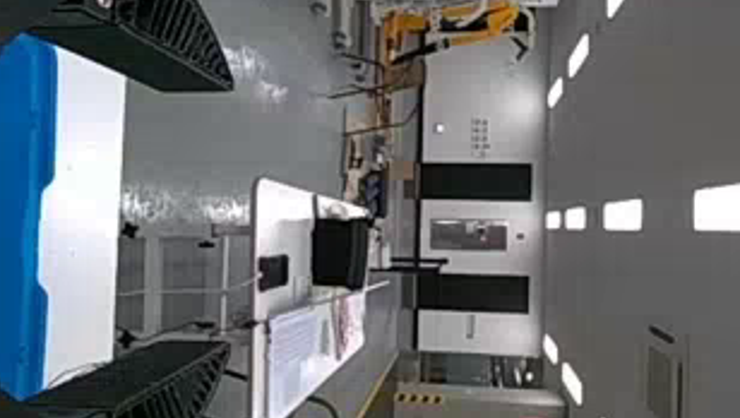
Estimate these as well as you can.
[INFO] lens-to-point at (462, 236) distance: 8.73 metres
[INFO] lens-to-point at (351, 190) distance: 4.88 metres
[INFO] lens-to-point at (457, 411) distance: 7.49 metres
